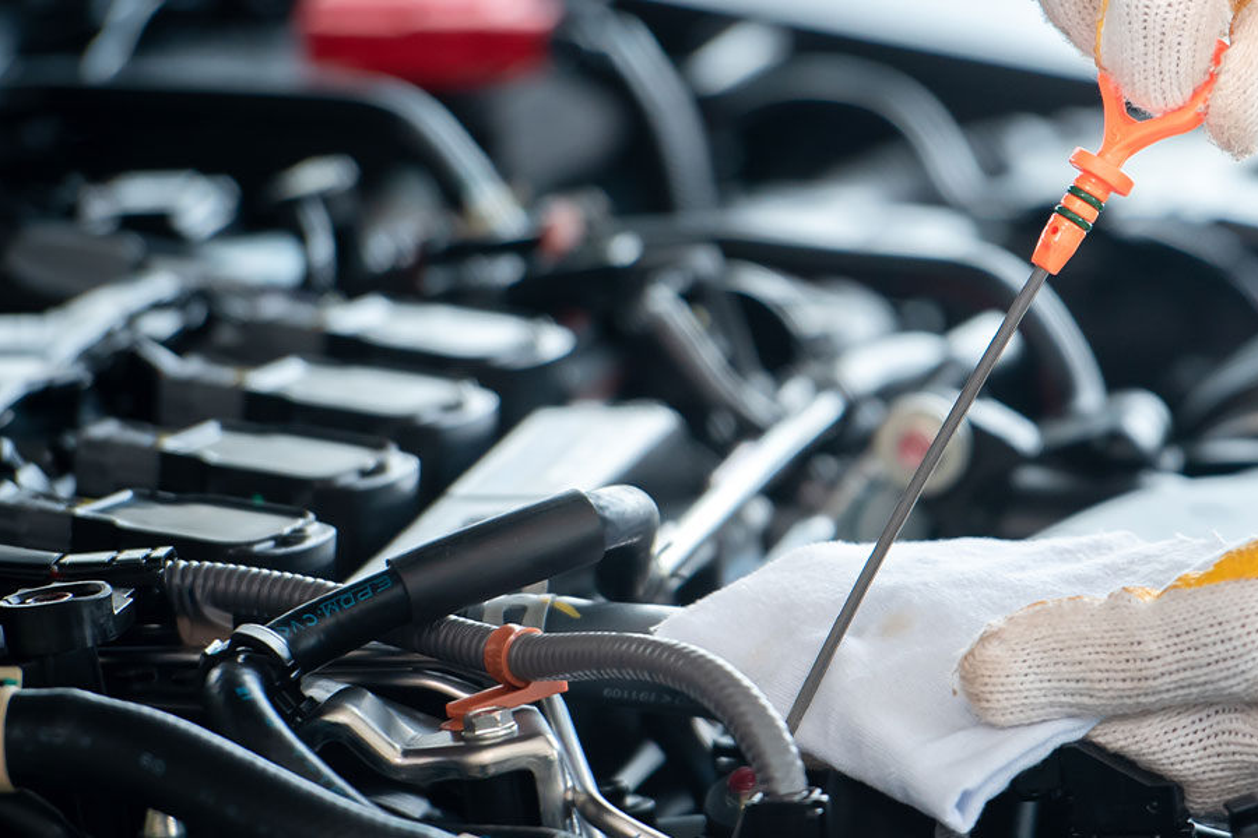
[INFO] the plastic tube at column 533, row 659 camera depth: 66 cm
